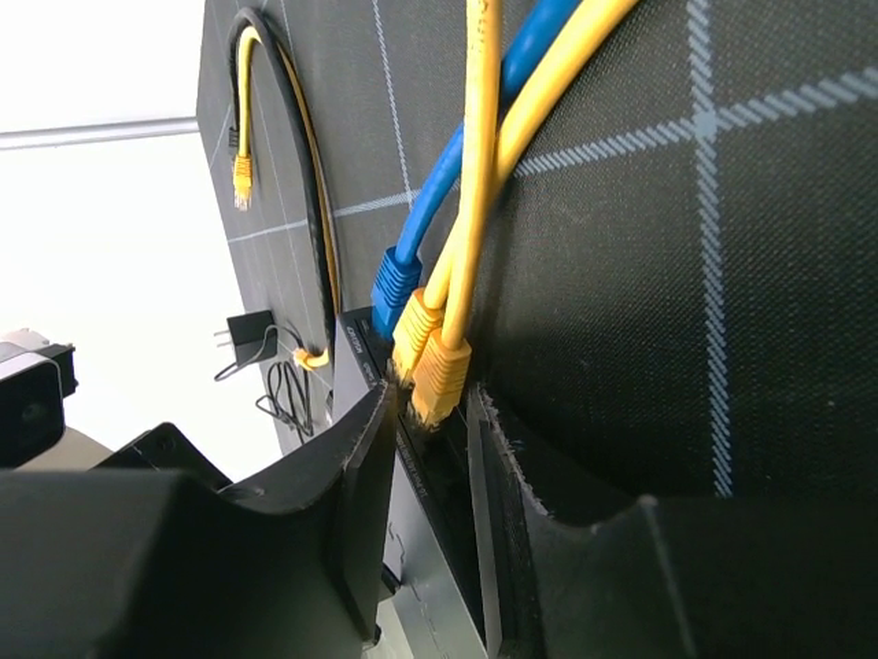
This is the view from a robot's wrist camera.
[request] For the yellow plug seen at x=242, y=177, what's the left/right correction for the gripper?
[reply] 14.8 cm left
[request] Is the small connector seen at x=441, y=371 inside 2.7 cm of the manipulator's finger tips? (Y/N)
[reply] Y
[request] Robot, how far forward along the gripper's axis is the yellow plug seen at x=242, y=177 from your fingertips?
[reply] 26.2 cm
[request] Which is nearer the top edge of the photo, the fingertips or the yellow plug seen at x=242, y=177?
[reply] the yellow plug seen at x=242, y=177
